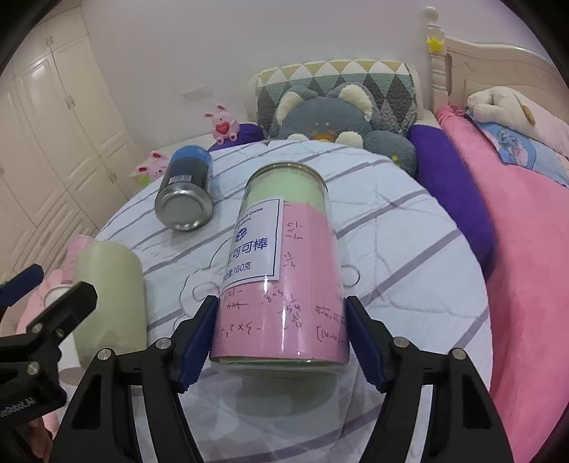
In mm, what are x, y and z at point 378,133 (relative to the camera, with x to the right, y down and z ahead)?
(317, -357, 590)

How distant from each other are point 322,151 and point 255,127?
70.8 cm

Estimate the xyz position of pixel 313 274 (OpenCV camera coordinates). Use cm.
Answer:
(1.5, 1.3, 9.5)

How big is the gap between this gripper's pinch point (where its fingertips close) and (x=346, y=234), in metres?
0.081

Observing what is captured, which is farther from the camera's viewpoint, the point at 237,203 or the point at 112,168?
the point at 112,168

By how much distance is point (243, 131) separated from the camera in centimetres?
79.7

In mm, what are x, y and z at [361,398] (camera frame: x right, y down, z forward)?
(46, 86, 95)

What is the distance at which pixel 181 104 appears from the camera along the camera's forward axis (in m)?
1.126

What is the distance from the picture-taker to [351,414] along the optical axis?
0.090 metres

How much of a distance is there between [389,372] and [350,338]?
1.31 inches

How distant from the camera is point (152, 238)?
0.793ft

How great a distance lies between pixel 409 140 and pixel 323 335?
73.9cm

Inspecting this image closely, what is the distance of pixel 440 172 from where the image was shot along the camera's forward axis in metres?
0.394

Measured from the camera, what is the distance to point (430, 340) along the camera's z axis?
10.2cm

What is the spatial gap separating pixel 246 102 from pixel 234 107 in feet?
0.916

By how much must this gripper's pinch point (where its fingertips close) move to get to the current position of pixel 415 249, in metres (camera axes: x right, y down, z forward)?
(0.102, -0.033, 0.017)

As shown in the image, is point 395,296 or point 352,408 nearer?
point 352,408

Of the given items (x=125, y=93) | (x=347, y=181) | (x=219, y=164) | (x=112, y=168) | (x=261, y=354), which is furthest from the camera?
(x=112, y=168)

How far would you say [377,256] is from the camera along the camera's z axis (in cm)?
15.2

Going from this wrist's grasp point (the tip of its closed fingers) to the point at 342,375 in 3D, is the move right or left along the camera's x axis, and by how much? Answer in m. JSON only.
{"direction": "right", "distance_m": 0.035}

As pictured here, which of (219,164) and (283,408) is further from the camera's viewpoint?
(219,164)

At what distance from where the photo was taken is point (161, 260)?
0.691ft

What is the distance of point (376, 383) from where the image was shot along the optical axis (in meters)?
0.062

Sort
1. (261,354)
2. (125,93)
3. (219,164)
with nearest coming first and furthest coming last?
(261,354), (219,164), (125,93)

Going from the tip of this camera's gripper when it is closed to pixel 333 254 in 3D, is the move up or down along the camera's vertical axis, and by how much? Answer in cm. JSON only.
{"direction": "up", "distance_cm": 3.1}

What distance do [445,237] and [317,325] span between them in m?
0.142

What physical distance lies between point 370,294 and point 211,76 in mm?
1331
